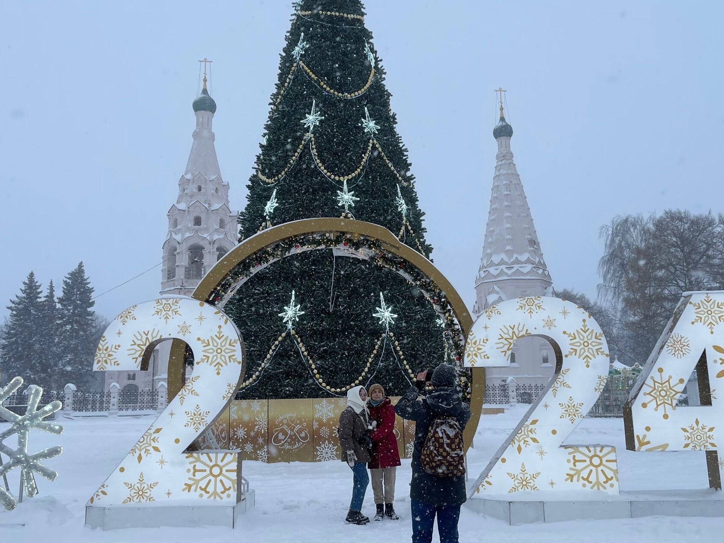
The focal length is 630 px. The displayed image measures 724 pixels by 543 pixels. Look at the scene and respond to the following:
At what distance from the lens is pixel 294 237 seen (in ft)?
33.8

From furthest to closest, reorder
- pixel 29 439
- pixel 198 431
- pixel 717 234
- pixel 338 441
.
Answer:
pixel 717 234, pixel 29 439, pixel 338 441, pixel 198 431

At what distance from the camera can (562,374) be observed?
6896 millimetres

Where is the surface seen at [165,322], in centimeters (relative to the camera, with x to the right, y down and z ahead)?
(-219, 56, 697)

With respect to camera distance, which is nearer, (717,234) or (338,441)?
(338,441)

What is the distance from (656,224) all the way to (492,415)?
13215mm

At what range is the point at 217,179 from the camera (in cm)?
4489

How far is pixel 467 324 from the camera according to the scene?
10.7 m

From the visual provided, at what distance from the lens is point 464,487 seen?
411 cm

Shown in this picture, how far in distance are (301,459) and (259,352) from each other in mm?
2180

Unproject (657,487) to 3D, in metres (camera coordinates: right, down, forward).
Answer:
(3.98, 2.90, 8.43)

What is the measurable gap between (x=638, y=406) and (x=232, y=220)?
4032 centimetres

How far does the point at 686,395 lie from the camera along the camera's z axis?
24024mm

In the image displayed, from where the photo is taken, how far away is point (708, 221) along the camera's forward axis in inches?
1255

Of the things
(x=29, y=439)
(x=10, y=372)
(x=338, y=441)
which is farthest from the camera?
(x=10, y=372)

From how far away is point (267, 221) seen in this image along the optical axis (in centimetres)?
1284

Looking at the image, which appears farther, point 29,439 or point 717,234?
point 717,234

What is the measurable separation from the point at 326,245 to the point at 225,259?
175 cm

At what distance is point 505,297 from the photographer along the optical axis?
4323 centimetres

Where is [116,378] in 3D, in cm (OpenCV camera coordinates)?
(-1803, 788, 4615)

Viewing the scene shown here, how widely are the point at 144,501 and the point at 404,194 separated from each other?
8.93 metres

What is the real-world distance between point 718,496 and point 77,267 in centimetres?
4936

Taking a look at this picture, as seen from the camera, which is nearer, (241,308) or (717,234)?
(241,308)
